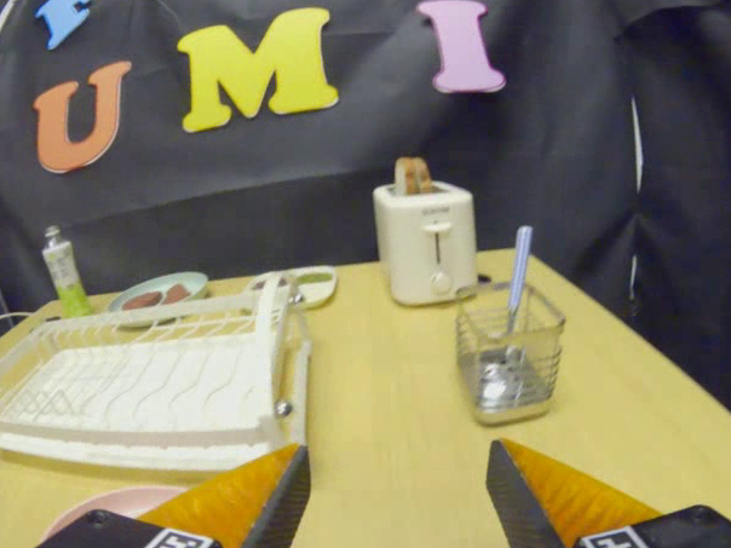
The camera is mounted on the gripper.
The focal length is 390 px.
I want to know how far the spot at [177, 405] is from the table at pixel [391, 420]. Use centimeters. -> About 22.9 cm, straight-line.
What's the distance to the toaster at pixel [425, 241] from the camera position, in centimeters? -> 51.4 cm, roughly.
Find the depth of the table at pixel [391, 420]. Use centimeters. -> Depth: 33.0 cm.
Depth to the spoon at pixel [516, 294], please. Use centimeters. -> It's 33.0 cm away.
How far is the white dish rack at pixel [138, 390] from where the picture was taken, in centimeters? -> Approximately 38.8 cm.
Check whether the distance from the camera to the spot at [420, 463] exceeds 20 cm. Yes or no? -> Yes
